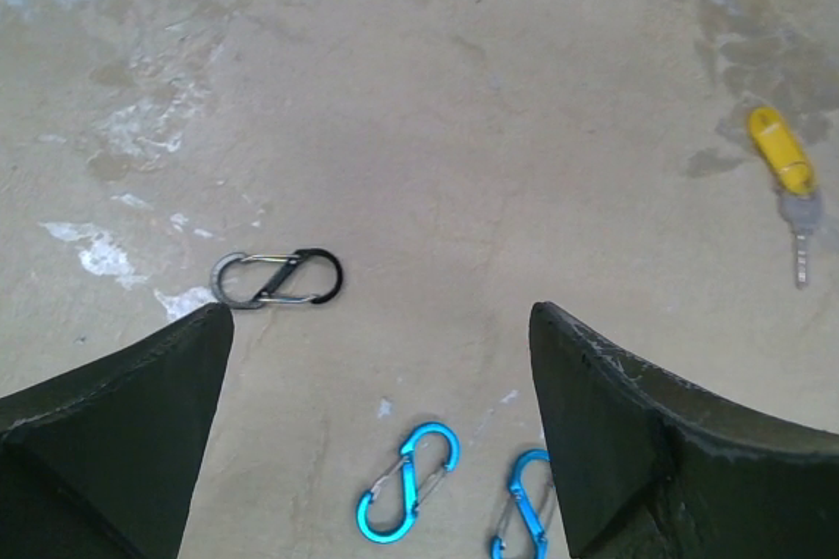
Pick whichever of the blue clip located at (408, 471) and the yellow-tagged key located at (770, 131) is closer to the fingertips.
[a] the blue clip [b] the yellow-tagged key
[a]
